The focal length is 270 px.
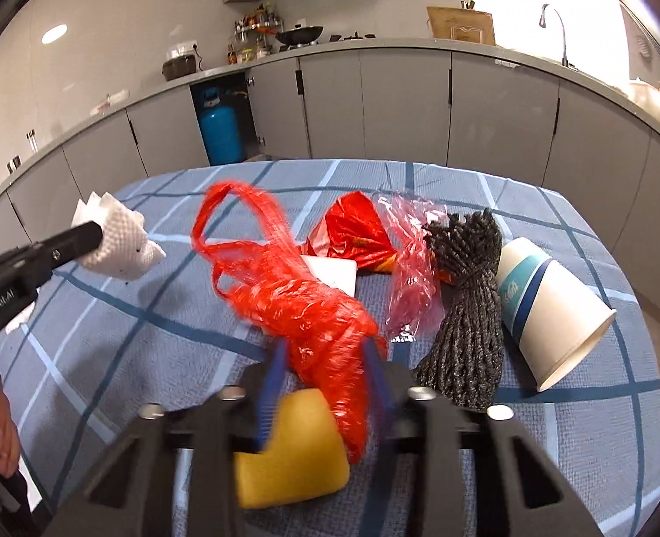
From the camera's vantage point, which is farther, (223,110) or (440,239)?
(223,110)

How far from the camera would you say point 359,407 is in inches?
3.96

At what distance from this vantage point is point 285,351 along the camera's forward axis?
0.104 meters

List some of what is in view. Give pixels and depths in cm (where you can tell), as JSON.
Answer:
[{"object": "red plastic bag", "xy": [304, 304], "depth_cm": 11.2}, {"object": "orange-red wrapper", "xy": [357, 233], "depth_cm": 20.0}, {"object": "black foam net", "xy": [471, 313]}, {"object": "paper cup", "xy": [553, 313], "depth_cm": 10.4}, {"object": "yellow sponge", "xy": [291, 452], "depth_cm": 8.7}]

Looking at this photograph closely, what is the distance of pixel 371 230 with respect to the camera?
0.655 feet

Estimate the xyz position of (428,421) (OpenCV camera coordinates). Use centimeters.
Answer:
(2.7, 4.1, 6.1)

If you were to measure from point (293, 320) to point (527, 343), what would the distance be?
12.9 centimetres

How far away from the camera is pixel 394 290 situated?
15.6 centimetres

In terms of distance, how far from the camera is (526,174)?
791 millimetres

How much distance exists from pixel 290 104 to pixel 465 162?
100.3cm

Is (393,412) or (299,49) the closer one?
(393,412)

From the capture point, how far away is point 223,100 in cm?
146.7

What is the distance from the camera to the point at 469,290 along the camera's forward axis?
0.132 metres

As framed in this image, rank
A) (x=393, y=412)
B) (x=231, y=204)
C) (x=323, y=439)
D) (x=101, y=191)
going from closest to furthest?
(x=393, y=412)
(x=323, y=439)
(x=231, y=204)
(x=101, y=191)

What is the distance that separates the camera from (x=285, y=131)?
1.495 m

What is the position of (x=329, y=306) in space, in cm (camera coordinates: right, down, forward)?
(0.0, 1.6, 11.3)

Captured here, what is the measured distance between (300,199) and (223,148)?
1.618 meters

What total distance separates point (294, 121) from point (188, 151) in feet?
2.123
